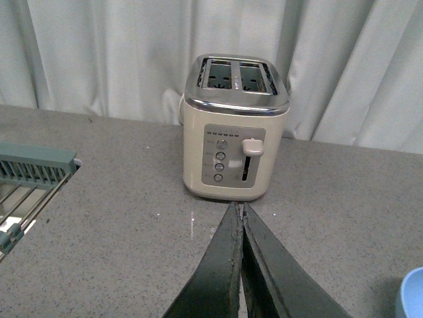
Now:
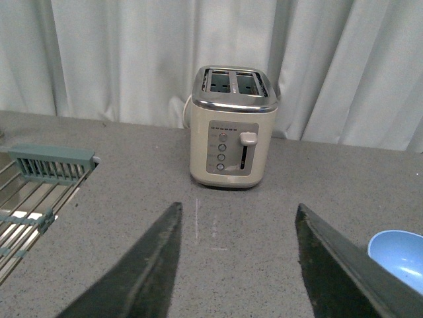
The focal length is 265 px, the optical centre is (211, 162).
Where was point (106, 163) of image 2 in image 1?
[88, 167]
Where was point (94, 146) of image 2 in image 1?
[77, 146]
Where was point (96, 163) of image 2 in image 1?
[78, 166]
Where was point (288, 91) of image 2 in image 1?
[300, 84]
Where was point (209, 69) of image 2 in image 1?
[208, 59]
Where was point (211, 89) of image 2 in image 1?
[209, 84]
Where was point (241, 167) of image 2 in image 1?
[243, 179]
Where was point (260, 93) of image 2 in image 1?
[267, 89]
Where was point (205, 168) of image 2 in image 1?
[201, 179]
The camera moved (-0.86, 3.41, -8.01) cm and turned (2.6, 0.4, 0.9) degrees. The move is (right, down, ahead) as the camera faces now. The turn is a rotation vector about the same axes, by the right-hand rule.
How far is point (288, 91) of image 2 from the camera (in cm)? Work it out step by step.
Match in image 1: (300, 84)
Lens distortion: small
Without the rotation = (300, 84) rotated by (-2.6, -0.4, -0.9) degrees = (296, 96)
Parallax in x = 296 − 288 = 8 px, too small to triangulate
Estimated depth ≈ 63.1 cm
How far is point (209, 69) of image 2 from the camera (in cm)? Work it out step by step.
Match in image 1: (208, 59)
Lens distortion: small
Without the rotation = (208, 59) rotated by (-2.6, -0.4, -0.9) degrees = (205, 73)
Parallax in x = 205 − 209 = -4 px, too small to triangulate
Estimated depth ≈ 58.8 cm
